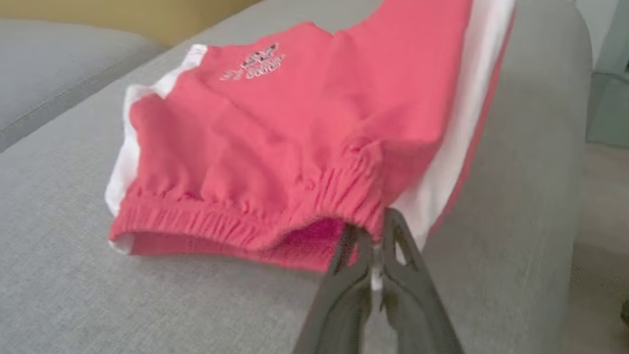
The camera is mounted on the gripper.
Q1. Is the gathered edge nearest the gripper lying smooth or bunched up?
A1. It is bunched up into wrinkles.

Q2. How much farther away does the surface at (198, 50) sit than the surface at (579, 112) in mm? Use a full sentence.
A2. The distance from the camera to the surface at (198, 50) exceeds that to the surface at (579, 112) by 88 mm.

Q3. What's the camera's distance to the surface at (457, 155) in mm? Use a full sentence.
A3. From the look of it, the surface at (457, 155) is 139 mm from the camera.

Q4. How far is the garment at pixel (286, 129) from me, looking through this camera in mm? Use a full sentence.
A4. The camera sees the garment at pixel (286, 129) at a depth of 259 mm.

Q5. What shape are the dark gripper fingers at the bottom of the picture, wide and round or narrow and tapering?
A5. Narrow and tapering

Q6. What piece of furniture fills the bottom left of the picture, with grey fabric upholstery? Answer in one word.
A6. Sofa

